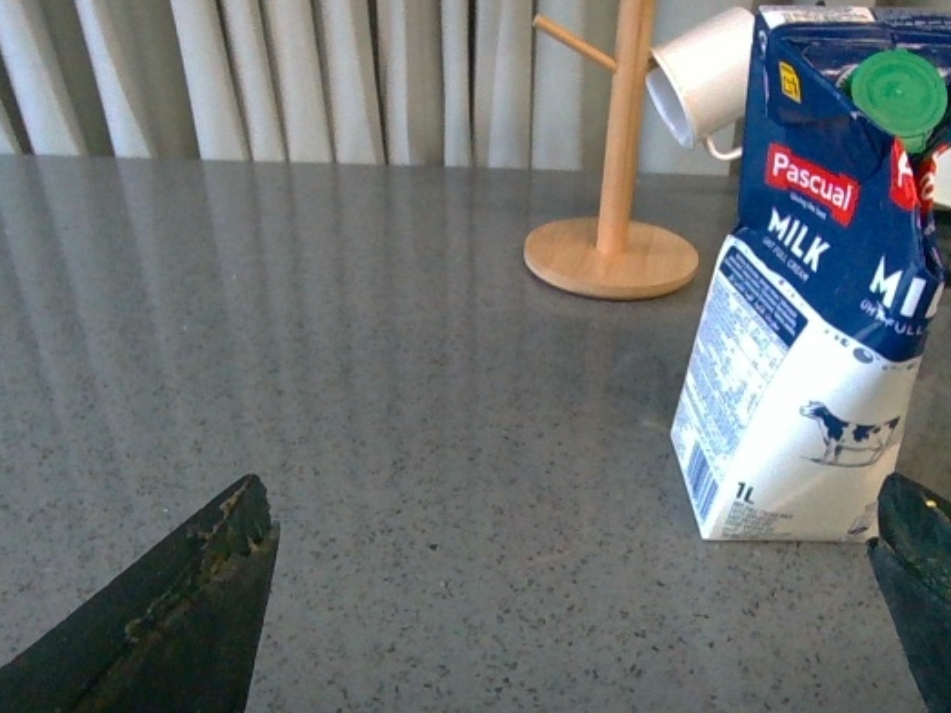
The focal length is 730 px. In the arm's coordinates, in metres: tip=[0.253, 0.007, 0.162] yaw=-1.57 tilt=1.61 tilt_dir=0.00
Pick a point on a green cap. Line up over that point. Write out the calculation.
Green cap: pixel (899, 90)
Going straight down, the gripper lands: below the image
Gap right in the image ≈ 0.113 m
Gap up in the image ≈ 0.148 m
Image right, in the arm's axes = (cos(yaw), sin(yaw)) = (cos(-1.57), sin(-1.57)) = (0.001, -1.000)
Image up, in the arm's axes = (-sin(yaw), cos(yaw)) = (1.000, 0.001)
Move = gap right · image right + gap up · image up = 0.113 · (0.001, -1.000) + 0.148 · (1.000, 0.001) = (0.148, -0.113) m
Target = tip + move = (0.253, 0.007) + (0.148, -0.113) = (0.401, -0.106) m
Length of the move = √(0.148² + (-0.113)²) = 0.186 m
Lined up already (within 0.02 m)? 0.186 ≥ 0.02, so no
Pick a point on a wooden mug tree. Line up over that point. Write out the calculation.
Wooden mug tree: pixel (615, 257)
Going straight down, the gripper lands: below the image
Gap right in the image ≈ 0.085 m
Gap up in the image ≈ 0.411 m
Image right, in the arm's axes = (cos(yaw), sin(yaw)) = (cos(-1.57), sin(-1.57)) = (0.001, -1.000)
Image up, in the arm's axes = (-sin(yaw), cos(yaw)) = (1.000, 0.001)
Move = gap right · image right + gap up · image up = 0.085 · (0.001, -1.000) + 0.411 · (1.000, 0.001) = (0.411, -0.085) m
Target = tip + move = (0.253, 0.007) + (0.411, -0.085) = (0.664, -0.078) m
Length of the move = √(0.411² + (-0.085)²) = 0.420 m
Lined up already (within 0.02 m)? 0.420 ≥ 0.02, so no
